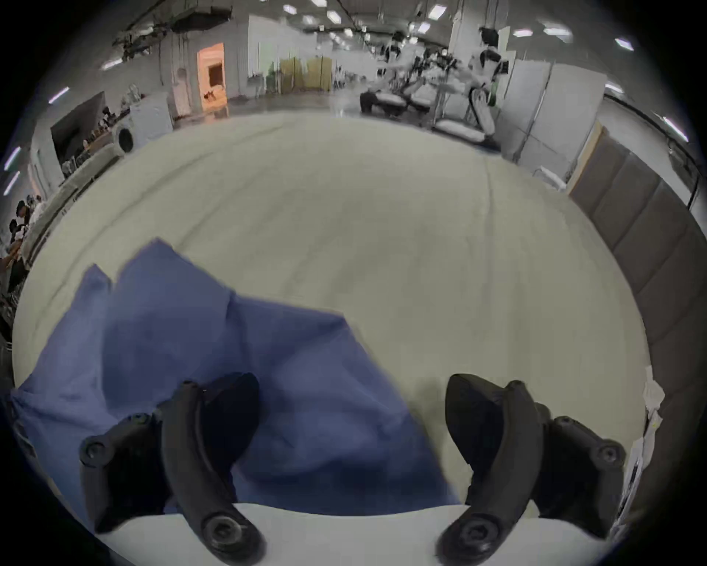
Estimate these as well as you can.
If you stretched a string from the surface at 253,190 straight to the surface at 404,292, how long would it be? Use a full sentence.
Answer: The distance of the surface at 253,190 from the surface at 404,292 is about 19.3 centimetres.
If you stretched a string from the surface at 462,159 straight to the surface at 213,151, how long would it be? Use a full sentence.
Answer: The distance of the surface at 462,159 from the surface at 213,151 is about 51.2 centimetres.
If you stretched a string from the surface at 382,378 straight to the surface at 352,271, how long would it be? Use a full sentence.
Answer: The distance of the surface at 382,378 from the surface at 352,271 is about 7.6 centimetres.
